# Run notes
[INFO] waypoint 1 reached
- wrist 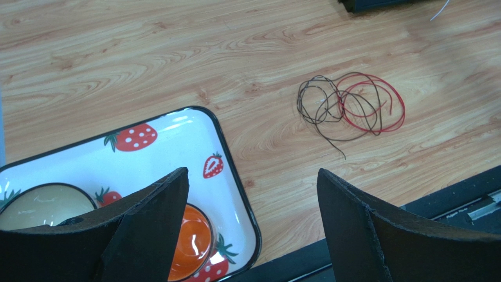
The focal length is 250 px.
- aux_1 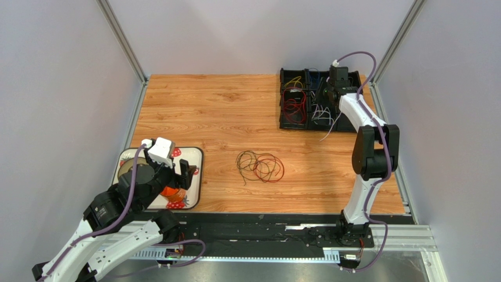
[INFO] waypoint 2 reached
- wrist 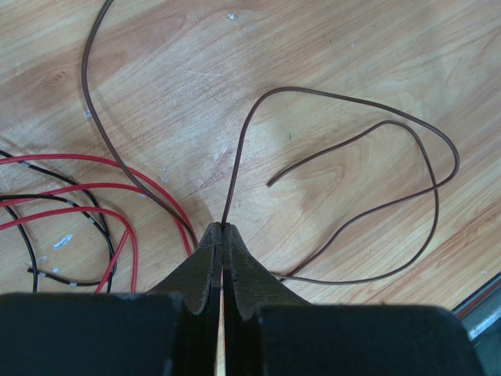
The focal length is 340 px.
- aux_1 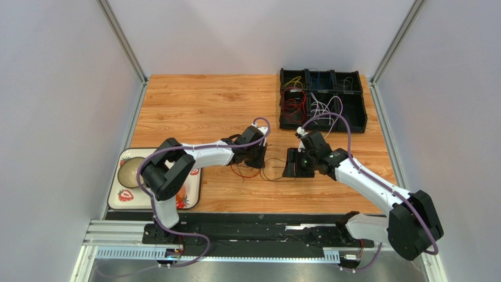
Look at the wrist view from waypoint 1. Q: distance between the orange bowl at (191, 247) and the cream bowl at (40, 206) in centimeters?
20.2 centimeters

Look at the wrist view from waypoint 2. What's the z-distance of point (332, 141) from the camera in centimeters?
17.7 centimeters

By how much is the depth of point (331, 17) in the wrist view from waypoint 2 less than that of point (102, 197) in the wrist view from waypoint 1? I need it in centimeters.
22.2 centimeters

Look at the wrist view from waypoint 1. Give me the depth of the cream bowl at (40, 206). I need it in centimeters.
31.5 centimeters

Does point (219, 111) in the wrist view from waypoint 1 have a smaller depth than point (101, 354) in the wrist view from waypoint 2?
no

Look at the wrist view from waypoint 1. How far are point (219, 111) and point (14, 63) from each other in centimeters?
37.9 centimeters

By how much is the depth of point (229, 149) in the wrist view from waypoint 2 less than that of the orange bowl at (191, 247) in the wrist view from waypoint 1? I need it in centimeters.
13.4 centimeters

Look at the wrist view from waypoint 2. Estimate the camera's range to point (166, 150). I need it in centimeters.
14.2 centimeters

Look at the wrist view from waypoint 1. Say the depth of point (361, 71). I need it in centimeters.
47.7 centimeters

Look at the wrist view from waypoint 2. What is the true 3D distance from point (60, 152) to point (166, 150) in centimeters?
4.1 centimeters

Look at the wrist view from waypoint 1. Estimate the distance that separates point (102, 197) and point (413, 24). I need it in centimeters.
66.4 centimeters

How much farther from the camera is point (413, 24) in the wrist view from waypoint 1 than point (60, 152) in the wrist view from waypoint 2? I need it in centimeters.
39.7 centimeters

